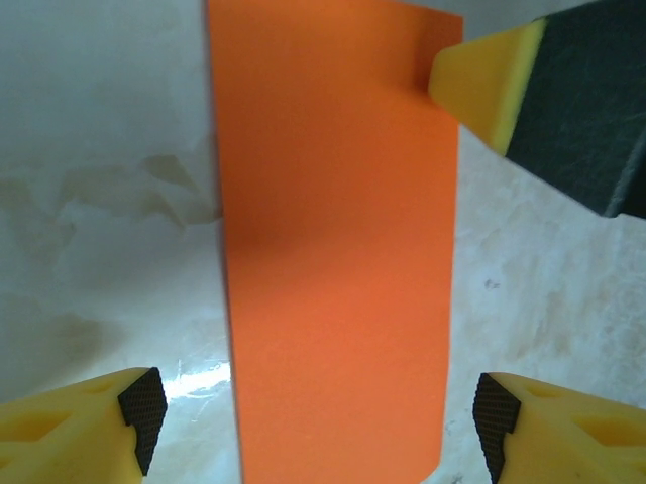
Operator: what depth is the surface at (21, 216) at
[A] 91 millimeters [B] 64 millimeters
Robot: [A] 91 millimeters
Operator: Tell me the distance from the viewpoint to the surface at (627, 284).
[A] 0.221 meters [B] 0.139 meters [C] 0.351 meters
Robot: [C] 0.351 meters
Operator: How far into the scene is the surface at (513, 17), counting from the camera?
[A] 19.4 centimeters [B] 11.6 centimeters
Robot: [A] 19.4 centimeters
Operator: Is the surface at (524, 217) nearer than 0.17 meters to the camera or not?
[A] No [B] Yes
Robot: [A] No
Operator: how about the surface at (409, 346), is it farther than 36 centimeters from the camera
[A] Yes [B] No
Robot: [B] No
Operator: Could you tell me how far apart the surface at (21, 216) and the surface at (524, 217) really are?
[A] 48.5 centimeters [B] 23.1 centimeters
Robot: [B] 23.1 centimeters
